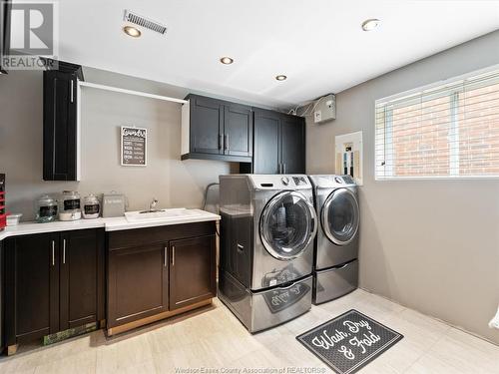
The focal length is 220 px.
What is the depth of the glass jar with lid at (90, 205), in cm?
209.6
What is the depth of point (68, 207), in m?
2.014
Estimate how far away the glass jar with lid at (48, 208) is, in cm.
196.1
